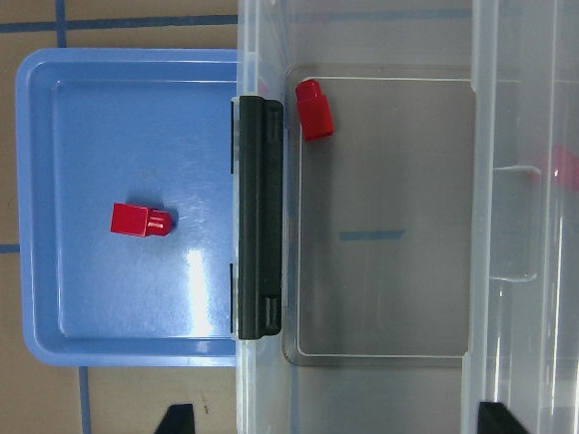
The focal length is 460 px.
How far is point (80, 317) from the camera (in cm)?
51.7
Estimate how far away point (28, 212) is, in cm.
48.7
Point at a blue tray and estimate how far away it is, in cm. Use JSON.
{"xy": [119, 125], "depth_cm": 50.5}
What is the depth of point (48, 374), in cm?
52.2
